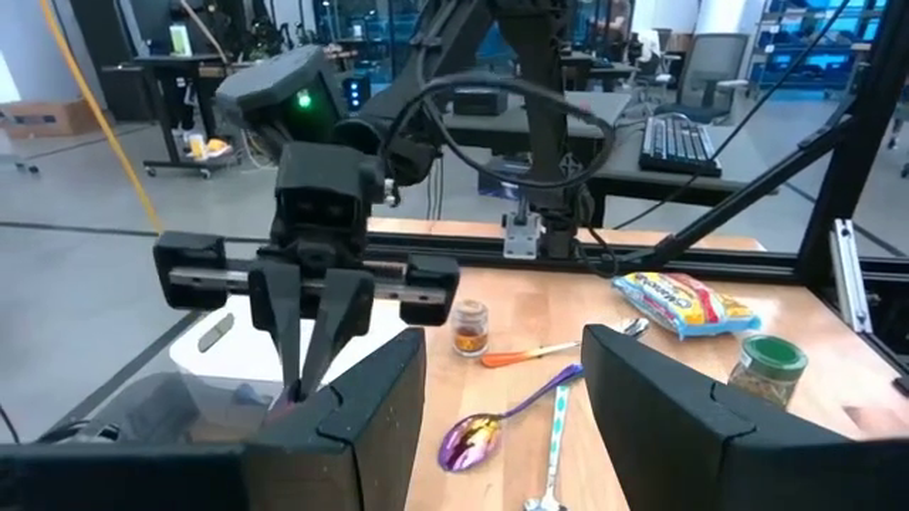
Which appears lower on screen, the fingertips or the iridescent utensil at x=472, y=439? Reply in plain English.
In the picture, the iridescent utensil at x=472, y=439 appears lower than the fingertips.
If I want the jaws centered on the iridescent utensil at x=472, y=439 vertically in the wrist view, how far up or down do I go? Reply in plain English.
Roughly 23.4 centimetres down.
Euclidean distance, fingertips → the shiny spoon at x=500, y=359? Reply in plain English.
approx 41.6 centimetres
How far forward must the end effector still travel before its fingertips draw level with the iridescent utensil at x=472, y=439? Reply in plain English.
23.3 centimetres.
